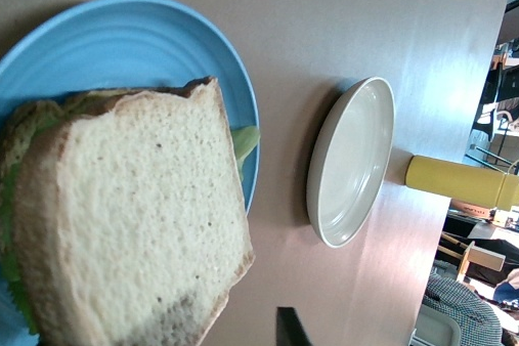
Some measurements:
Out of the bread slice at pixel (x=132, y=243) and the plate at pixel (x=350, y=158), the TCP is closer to the bread slice.
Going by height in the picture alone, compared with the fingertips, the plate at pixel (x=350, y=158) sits higher.
